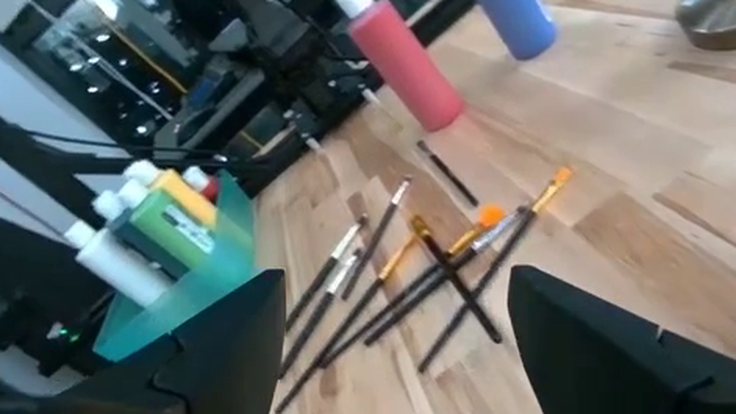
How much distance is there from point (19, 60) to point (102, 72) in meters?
0.521

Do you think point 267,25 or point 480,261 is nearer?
point 480,261

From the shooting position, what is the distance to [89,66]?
3.484 metres

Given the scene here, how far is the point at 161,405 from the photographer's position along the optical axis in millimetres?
54

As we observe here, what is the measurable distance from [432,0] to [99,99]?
134.87 inches

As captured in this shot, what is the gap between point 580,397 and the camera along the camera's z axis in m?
0.080

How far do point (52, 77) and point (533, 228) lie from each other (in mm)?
3978

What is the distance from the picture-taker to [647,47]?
1.296 ft

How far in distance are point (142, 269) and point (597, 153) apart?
0.504 m

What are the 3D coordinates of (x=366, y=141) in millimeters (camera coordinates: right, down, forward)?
(-2, -82, 633)

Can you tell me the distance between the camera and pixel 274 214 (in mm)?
664

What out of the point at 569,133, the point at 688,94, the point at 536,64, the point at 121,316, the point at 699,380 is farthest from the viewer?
the point at 121,316

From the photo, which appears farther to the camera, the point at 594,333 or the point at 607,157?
the point at 607,157

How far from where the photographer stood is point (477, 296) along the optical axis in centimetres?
33.1

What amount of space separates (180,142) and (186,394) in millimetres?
1145

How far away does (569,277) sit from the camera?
0.969ft

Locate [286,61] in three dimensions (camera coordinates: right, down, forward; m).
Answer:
(-0.110, -0.197, 0.680)

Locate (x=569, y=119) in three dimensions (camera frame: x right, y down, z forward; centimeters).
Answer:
(15.8, -6.9, 39.6)

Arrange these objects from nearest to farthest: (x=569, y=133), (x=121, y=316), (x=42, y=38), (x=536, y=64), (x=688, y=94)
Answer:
(x=688, y=94), (x=569, y=133), (x=536, y=64), (x=121, y=316), (x=42, y=38)

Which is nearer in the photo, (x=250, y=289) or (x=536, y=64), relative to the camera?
(x=250, y=289)

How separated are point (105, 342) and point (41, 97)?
3.584 m

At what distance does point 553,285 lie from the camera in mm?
95

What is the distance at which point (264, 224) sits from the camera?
2.189 ft
